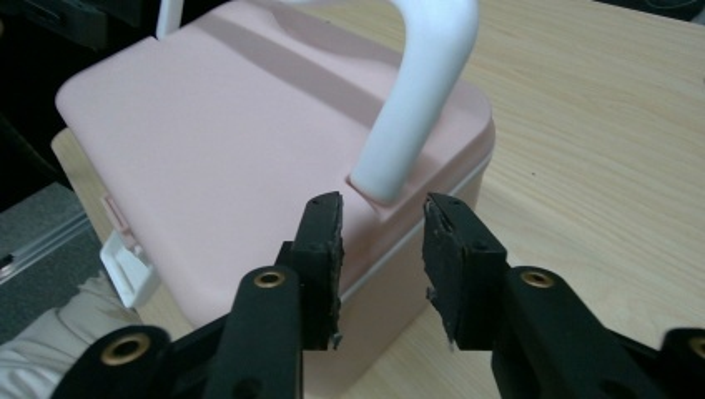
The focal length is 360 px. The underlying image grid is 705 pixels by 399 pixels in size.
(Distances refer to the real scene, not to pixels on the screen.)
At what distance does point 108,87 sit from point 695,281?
0.382 m

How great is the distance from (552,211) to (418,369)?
0.528 ft

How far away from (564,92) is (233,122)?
334 mm

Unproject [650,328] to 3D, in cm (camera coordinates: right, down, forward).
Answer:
(18.8, 8.1, 22.5)

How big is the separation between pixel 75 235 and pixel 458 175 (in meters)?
1.365

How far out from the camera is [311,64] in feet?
0.637

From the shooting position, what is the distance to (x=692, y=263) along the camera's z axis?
24.4 centimetres

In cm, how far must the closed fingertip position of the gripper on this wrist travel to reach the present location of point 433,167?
5.2

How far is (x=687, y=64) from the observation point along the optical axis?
355 millimetres

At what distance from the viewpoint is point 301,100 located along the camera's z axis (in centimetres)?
17.8

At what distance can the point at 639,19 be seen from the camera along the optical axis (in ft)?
1.343

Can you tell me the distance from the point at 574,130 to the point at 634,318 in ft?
0.563

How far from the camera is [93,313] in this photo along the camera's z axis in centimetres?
37.2

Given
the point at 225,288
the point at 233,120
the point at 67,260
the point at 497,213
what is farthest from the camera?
the point at 67,260

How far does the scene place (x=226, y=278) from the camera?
102mm

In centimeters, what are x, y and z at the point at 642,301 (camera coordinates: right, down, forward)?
(19.0, 6.7, 23.5)

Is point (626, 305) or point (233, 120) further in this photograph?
point (626, 305)

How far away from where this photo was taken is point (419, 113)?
4.77 inches

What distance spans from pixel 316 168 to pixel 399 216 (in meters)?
0.040

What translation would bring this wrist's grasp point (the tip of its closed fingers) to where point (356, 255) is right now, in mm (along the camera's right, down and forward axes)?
(-7, 13, 15)

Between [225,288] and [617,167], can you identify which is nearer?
[225,288]

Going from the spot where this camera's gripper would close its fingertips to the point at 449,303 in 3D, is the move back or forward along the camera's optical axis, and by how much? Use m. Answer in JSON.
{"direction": "back", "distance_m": 0.031}

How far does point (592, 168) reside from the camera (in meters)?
0.301

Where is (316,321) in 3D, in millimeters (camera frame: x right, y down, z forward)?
(-7, 26, 76)

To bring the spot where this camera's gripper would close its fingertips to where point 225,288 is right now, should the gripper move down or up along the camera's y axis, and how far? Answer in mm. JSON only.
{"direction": "down", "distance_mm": 18}

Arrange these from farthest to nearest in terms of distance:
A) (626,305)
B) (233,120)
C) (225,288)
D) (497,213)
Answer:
(497,213) → (626,305) → (233,120) → (225,288)
